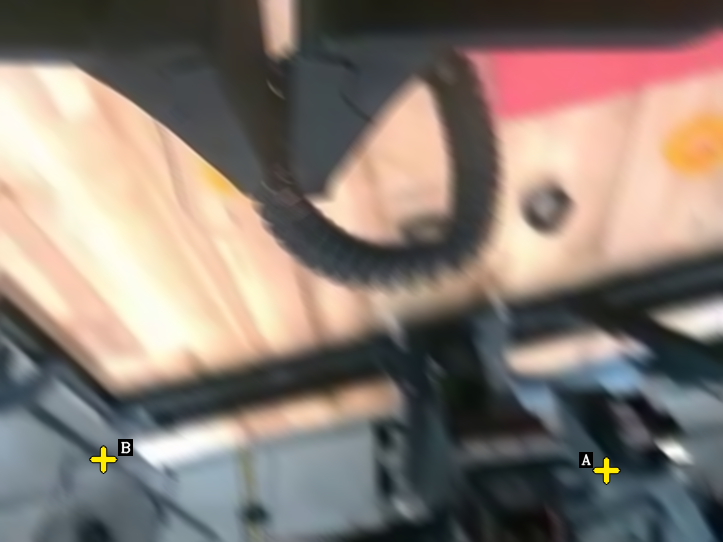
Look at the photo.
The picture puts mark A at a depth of 34.3 cm.
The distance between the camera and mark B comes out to 257.4 cm.
